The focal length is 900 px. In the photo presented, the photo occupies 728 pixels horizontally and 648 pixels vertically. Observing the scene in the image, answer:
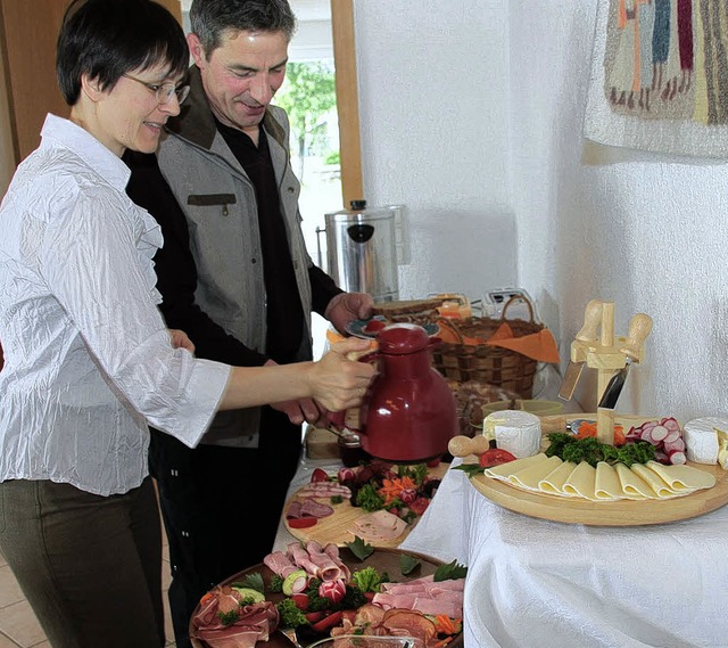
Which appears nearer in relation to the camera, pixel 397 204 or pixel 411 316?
pixel 411 316

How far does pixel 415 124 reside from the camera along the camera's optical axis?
285 cm

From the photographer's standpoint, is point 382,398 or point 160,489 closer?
point 382,398

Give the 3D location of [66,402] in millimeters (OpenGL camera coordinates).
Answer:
(-368, -97, -1113)

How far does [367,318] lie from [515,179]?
119 cm

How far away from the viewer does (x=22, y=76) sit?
350 cm

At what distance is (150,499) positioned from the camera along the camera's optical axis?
4.22 ft

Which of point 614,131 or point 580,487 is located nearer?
point 580,487

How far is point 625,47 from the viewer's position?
1316 millimetres

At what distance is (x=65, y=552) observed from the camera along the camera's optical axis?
3.68ft

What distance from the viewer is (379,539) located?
1259mm

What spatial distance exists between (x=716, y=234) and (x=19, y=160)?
3.13m

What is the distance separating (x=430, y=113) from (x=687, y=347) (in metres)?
1.81

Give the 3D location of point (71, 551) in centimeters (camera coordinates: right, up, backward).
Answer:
(-37, -28, -113)

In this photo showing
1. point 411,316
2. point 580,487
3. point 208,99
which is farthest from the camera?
point 411,316

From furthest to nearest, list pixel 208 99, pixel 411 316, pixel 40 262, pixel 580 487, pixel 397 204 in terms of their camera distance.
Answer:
pixel 397 204
pixel 411 316
pixel 208 99
pixel 40 262
pixel 580 487

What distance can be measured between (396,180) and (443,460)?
1.50 metres

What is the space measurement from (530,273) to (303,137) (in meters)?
7.41

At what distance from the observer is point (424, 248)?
292 centimetres

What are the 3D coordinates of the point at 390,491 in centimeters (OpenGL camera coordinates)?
(4, -26, -140)

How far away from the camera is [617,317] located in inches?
61.2

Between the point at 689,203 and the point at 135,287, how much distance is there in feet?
2.30

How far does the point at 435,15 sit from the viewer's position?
278 cm
